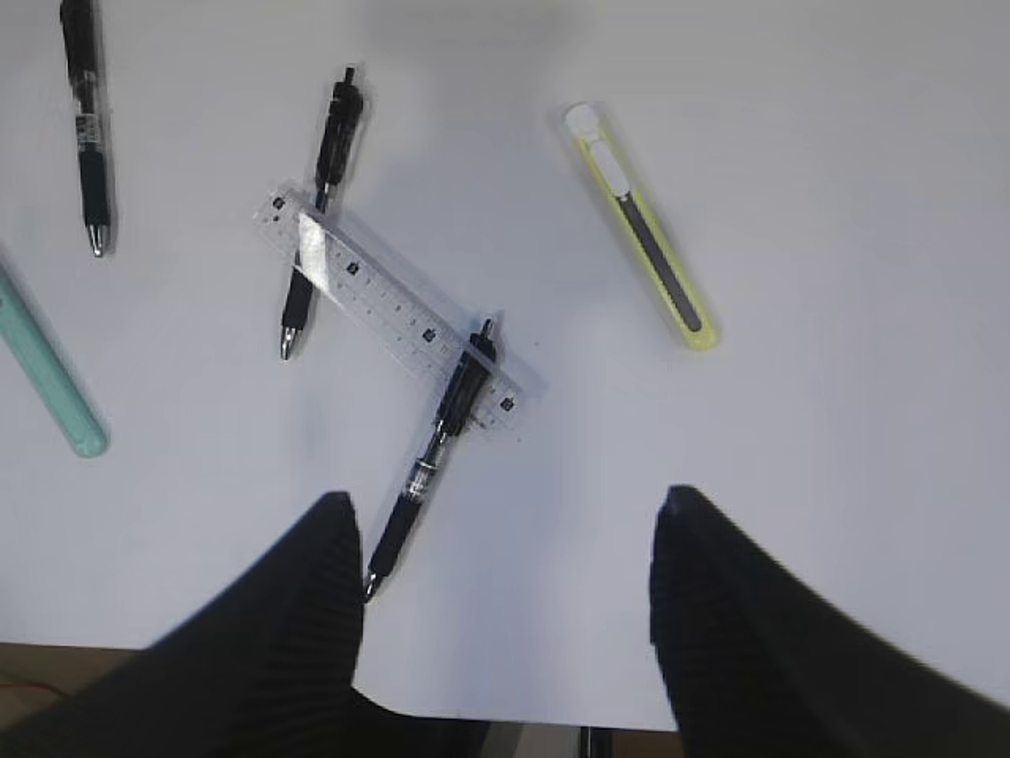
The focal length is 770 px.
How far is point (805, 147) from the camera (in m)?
0.356
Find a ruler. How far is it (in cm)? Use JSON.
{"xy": [418, 338], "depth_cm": 36.8}
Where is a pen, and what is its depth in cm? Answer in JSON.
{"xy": [471, 375], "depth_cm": 36.3}
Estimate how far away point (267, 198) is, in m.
0.393
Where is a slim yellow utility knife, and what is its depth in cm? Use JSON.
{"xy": [597, 149], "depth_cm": 35.8}
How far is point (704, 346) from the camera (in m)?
0.353
